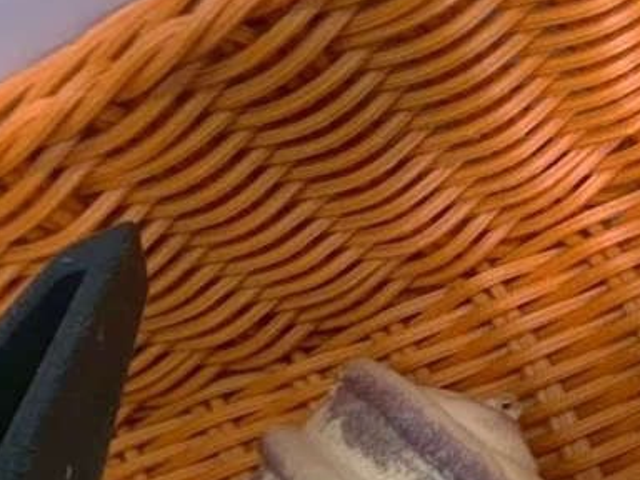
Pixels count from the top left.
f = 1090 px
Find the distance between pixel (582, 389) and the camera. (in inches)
8.3 in
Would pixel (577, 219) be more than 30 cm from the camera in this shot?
No
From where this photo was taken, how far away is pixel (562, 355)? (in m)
0.213 m
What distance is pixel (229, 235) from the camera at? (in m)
0.204 m
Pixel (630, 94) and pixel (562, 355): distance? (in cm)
5.3 cm
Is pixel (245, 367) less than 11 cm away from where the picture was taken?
No
